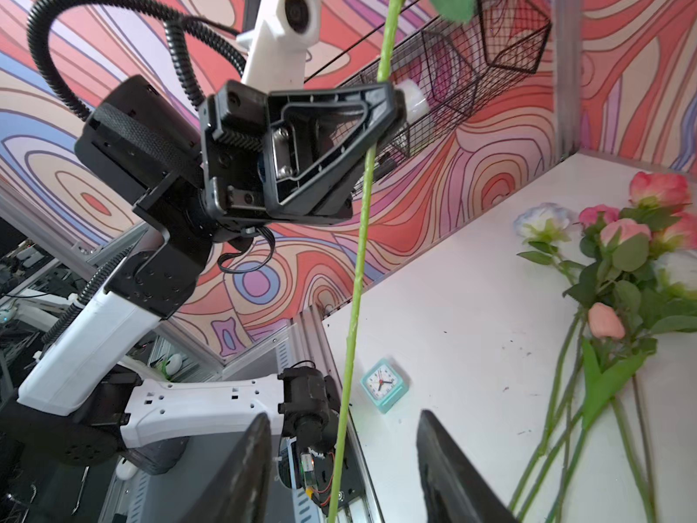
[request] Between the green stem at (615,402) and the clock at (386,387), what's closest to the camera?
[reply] green stem
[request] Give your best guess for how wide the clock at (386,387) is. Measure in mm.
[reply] 61
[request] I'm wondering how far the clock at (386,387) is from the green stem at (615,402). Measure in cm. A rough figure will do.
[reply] 30
